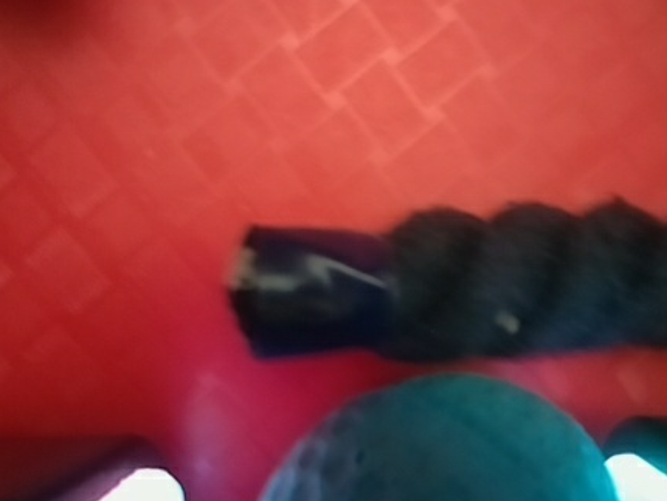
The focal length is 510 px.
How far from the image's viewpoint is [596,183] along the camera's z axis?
0.260 ft

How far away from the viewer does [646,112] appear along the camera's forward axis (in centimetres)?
7.8

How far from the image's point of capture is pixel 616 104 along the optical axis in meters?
0.078

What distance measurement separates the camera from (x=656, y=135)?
0.078 metres

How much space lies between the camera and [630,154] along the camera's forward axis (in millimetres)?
79
